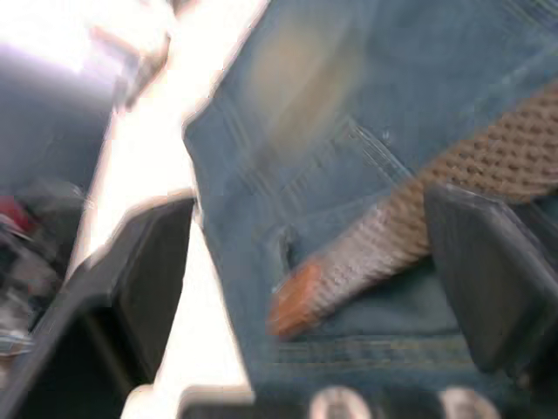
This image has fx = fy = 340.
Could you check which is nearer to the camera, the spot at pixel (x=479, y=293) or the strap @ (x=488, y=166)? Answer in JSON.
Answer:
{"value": "spot at pixel (x=479, y=293)"}
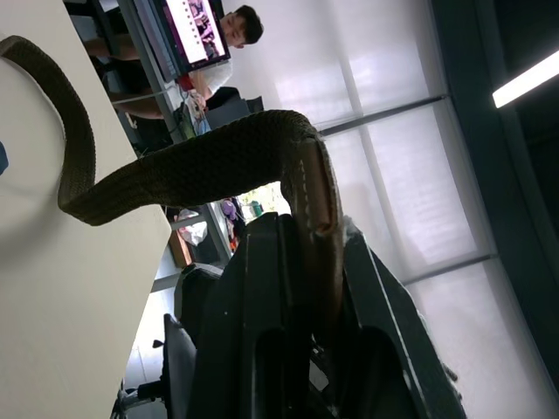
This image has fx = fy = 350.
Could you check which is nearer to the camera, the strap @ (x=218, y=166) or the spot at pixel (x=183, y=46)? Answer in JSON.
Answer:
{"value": "strap @ (x=218, y=166)"}
